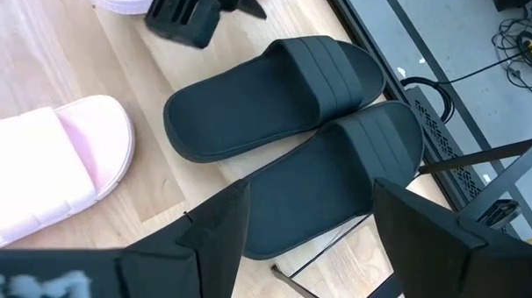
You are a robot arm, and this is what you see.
<question>Given the gripper's current pointing direction, how far ahead of the fingertips is the strap at (319, 56)?</question>
<answer>~19.5 cm.</answer>
<question>Is the gripper currently to the right of the strap at (319, 56), so that it must move left? Reply YES or NO.</question>
<answer>NO.</answer>
<question>If the gripper were to line up with the black slide at (314, 78), would it shift left or right?</question>
<answer>Right.</answer>
<question>Along the tool's pointing axis, how far past the tip is the black slide at (314, 78)?</question>
<answer>~17.6 cm.</answer>
<question>The shelved pink slide at (67, 144) on the left side of the tool? Reply YES or NO.</question>
<answer>YES.</answer>
<question>Could you estimate how far the shelved pink slide at (67, 144) is from the camera?</question>
<answer>~25.0 cm.</answer>
